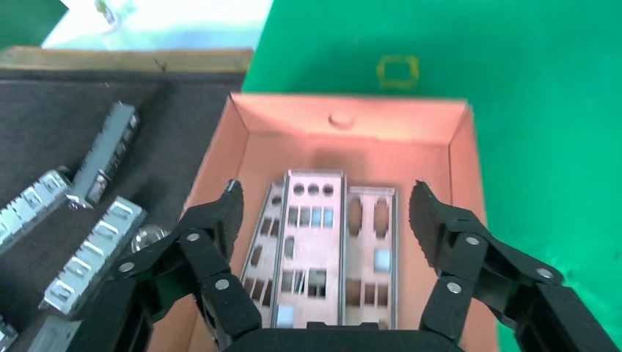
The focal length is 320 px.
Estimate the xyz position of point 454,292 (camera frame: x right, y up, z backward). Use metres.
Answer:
(0.039, -0.031, -0.087)

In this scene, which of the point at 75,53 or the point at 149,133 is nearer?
the point at 149,133

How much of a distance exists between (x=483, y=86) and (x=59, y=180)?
17.26 inches

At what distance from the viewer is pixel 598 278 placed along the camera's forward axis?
0.633ft

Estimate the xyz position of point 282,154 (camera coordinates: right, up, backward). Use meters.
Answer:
(-0.024, 0.021, -0.257)

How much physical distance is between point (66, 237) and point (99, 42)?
1.315 ft

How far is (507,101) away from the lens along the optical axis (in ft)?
0.858

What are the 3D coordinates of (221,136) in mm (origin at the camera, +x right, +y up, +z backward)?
(-65, 31, -231)

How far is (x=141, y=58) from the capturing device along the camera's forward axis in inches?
17.72

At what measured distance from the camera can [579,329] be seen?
0.257ft

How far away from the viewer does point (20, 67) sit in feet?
1.582

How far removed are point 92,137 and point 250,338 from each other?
0.425 metres

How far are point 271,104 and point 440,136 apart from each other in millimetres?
129

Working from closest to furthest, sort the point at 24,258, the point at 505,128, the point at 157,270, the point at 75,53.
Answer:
the point at 157,270 < the point at 505,128 < the point at 24,258 < the point at 75,53

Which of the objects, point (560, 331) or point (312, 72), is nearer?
point (560, 331)

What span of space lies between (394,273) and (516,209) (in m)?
0.099

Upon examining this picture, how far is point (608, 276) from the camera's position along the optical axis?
193 mm

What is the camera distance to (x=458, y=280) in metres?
0.092

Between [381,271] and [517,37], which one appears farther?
[517,37]

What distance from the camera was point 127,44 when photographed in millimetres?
550

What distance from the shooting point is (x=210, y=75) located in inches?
16.25

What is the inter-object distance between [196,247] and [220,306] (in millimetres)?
30

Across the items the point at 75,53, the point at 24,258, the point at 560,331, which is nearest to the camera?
the point at 560,331
